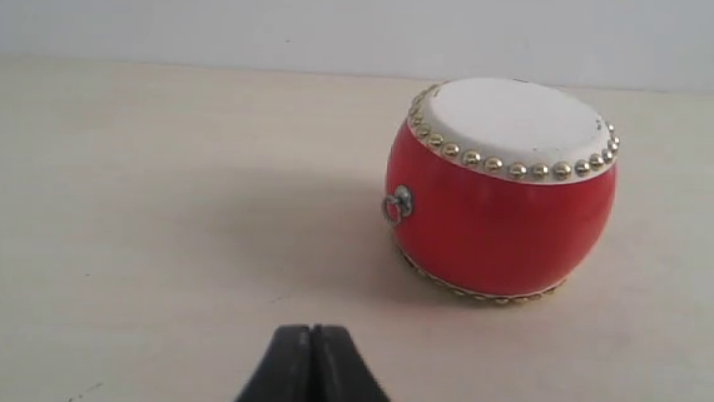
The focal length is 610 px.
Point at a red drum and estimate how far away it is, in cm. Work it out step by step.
Location: (501, 177)
Endpoints: (389, 162), (608, 216)
Size in pixels = √((608 - 389)² + (216 - 162)²) = 226 px
Real size ≈ 13.1 cm
Distance from the camera = focal length · real size / size in pixels = 610 · 13.1 / 226 = 35.4 cm
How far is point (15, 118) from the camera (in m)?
0.568
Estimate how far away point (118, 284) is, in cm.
39.1
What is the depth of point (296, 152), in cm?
54.4
